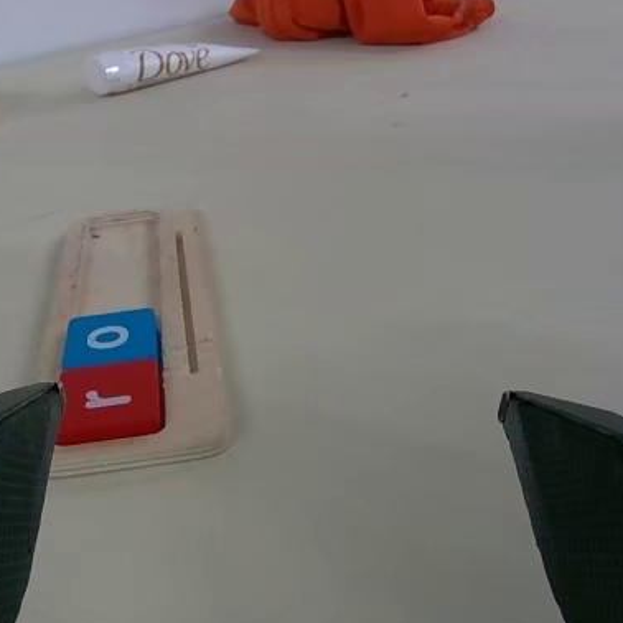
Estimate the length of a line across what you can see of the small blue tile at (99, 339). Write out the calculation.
Actual size ≈ 3.2 cm
Edge pixels: (65, 344), (156, 332)
Apparent size = √((156 - 65)² + (344 - 332)²) = 92 px
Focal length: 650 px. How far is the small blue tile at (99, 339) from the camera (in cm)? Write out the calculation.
Depth = focal length × actual size / apparent size = 650 × 3.2 / 92 = 22.6 cm
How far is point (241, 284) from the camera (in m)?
0.273
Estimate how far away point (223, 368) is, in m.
0.225
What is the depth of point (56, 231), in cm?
33.2
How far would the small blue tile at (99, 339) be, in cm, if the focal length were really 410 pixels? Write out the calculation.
Depth = focal length × actual size / apparent size = 410 × 3.2 / 92 = 14.3 cm
